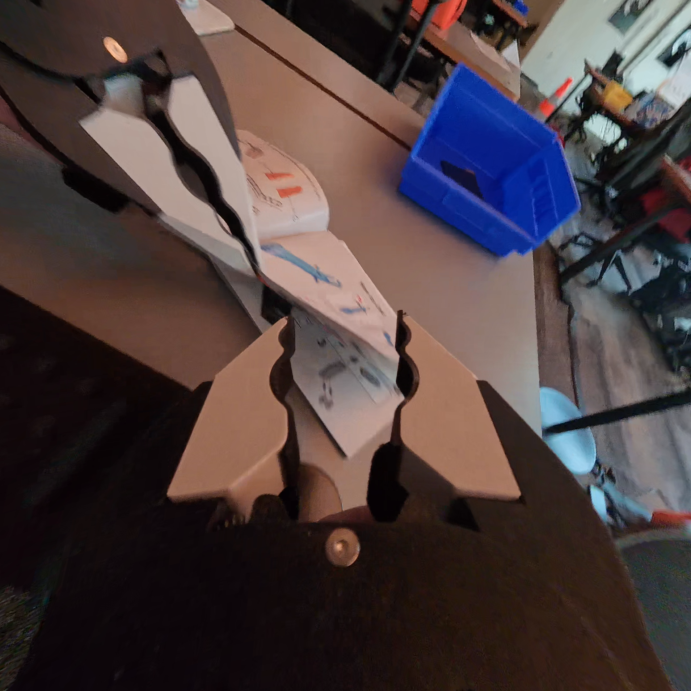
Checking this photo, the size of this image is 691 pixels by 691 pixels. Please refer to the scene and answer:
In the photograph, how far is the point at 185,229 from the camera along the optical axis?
158 millimetres

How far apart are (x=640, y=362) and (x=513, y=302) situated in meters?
2.44

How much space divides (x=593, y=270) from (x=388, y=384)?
3166 millimetres

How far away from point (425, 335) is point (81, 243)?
0.792ft

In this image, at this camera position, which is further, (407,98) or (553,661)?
(407,98)

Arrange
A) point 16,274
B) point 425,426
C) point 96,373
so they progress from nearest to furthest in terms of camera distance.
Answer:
point 425,426, point 96,373, point 16,274

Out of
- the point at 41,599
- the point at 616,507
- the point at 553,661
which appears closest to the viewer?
the point at 553,661

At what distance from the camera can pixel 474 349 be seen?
309 mm

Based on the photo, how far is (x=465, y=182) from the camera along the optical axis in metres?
0.50

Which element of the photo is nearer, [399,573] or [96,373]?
[399,573]

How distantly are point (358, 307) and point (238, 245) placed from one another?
0.11 m

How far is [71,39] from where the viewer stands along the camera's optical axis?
4.46 inches

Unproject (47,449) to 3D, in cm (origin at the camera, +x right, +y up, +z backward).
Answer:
(-13.6, -4.8, -13.3)

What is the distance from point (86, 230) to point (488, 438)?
0.28m

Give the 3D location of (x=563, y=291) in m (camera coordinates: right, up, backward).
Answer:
(1.531, 0.376, -2.042)

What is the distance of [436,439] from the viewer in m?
0.07

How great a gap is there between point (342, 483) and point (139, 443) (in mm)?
120

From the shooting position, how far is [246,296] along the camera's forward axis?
229mm

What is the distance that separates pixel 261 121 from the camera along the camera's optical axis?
0.36m

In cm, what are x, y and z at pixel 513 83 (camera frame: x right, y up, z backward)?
(79.0, 122.9, -137.1)

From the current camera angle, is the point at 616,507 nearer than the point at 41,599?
No

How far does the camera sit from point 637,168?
277.4 centimetres

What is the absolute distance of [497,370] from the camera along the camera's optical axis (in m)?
0.31
